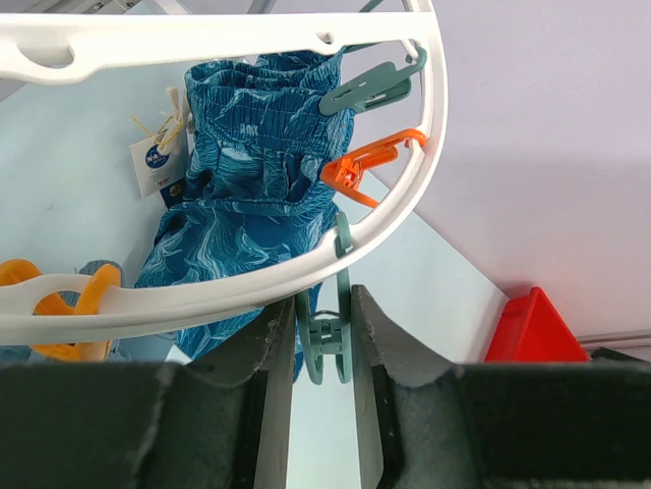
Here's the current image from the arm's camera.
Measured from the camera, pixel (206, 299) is 4.7 in away.
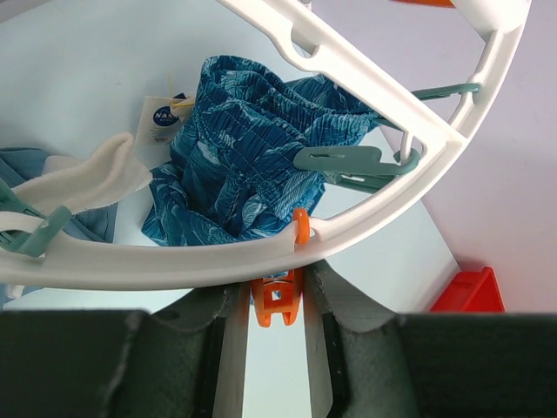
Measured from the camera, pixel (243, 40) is 20.4 in away.
